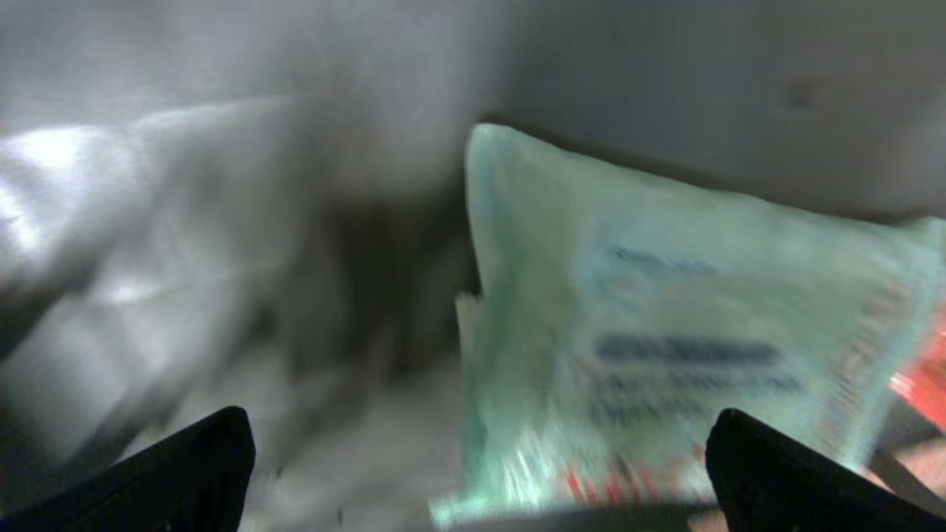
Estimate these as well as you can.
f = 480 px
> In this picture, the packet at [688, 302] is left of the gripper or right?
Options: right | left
right
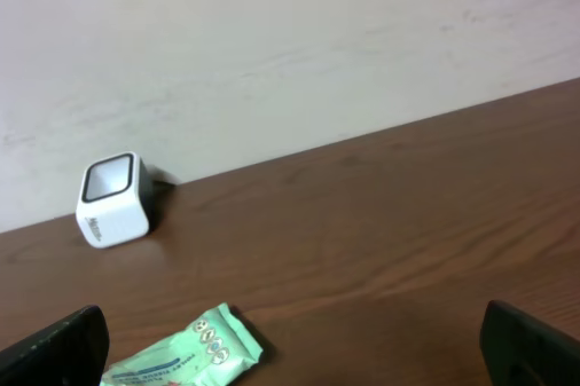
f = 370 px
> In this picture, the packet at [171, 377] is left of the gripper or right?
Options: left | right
left
